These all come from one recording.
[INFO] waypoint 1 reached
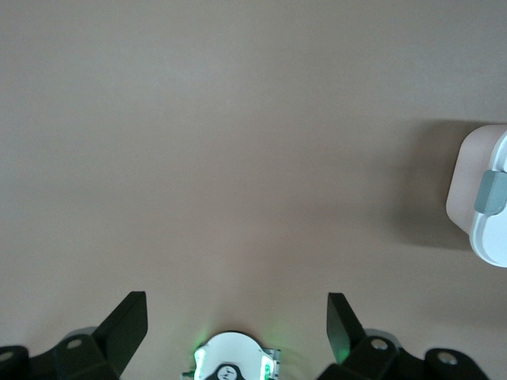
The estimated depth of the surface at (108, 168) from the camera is 64.1 cm.
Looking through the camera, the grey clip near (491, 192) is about 44.3 cm away.
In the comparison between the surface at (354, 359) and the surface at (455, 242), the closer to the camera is the surface at (354, 359).
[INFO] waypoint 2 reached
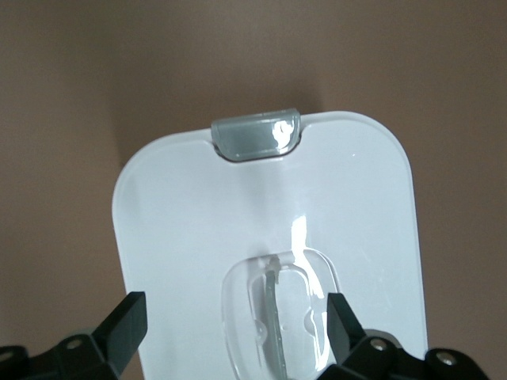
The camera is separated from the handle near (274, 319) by 24.3 cm.
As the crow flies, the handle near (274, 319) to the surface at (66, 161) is 30.5 cm.
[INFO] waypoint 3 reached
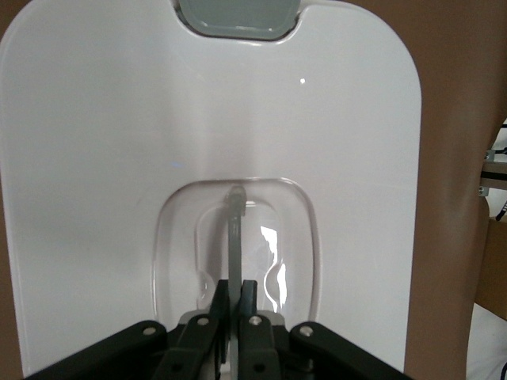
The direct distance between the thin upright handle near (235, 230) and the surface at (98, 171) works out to 10.8 cm.
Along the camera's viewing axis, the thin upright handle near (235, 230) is 20.7 cm out.
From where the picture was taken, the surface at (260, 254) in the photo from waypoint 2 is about 23.7 cm away.
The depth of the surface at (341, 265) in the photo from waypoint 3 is 27.3 cm.
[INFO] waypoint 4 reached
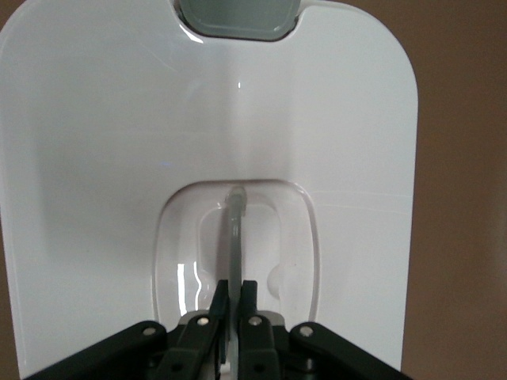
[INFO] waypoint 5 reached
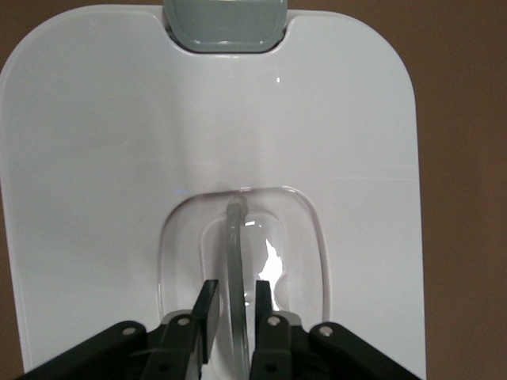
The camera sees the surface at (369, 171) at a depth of 18.4 cm.
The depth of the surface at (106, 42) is 15.0 cm.
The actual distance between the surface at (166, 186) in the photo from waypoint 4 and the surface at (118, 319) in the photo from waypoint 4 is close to 8.2 cm.
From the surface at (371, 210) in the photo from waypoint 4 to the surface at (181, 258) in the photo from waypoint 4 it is 12.2 cm.
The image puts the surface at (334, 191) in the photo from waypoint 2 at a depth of 23.4 cm.
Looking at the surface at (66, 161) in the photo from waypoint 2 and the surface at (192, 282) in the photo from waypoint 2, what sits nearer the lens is the surface at (192, 282) in the photo from waypoint 2.
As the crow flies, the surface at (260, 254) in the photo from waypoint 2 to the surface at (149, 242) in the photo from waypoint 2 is 8.5 cm.
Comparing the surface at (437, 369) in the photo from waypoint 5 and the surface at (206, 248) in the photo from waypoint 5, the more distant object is the surface at (437, 369) in the photo from waypoint 5.
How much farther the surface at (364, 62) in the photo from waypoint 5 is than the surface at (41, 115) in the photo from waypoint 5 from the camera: 3.1 cm.
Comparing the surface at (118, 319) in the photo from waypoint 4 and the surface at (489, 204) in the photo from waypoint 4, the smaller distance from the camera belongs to the surface at (118, 319) in the photo from waypoint 4.
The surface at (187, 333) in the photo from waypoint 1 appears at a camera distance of 73.9 cm.
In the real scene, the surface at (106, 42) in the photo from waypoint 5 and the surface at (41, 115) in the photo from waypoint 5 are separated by 4.8 cm, point to point.
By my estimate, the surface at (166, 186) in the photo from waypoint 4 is 17.3 cm from the camera.
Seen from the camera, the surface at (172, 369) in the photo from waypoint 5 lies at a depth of 8.6 cm.
